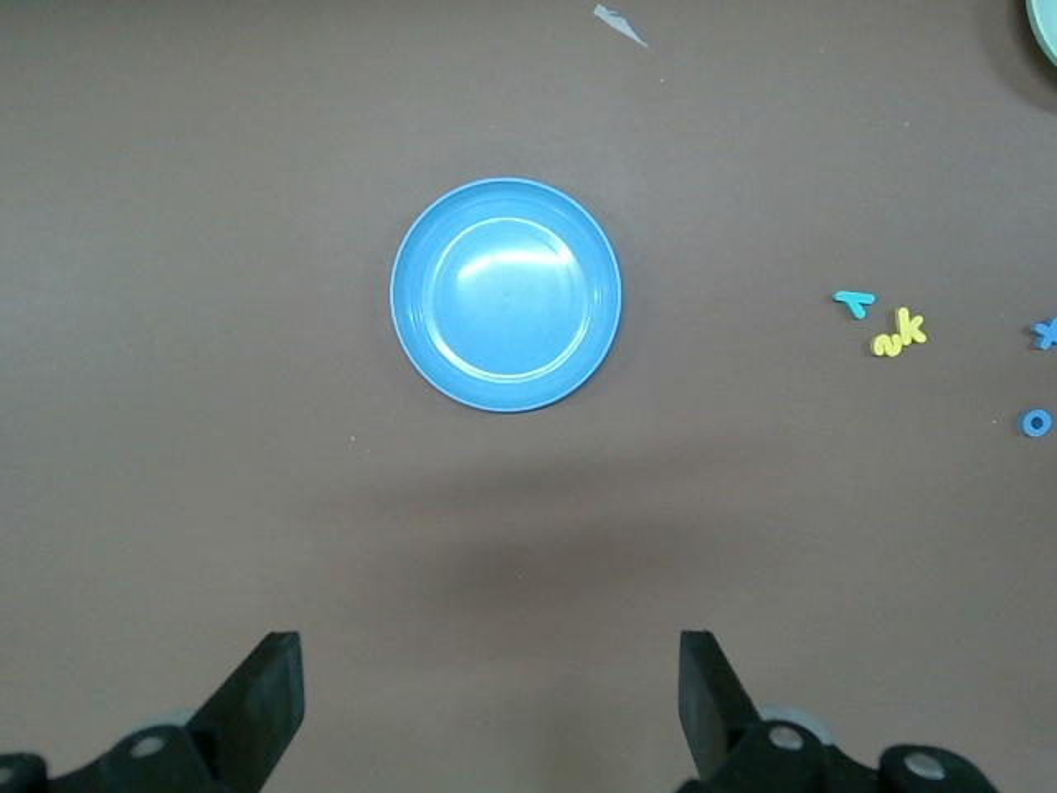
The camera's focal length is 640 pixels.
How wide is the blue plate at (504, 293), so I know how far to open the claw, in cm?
19.6 cm
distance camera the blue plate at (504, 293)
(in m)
0.563 m
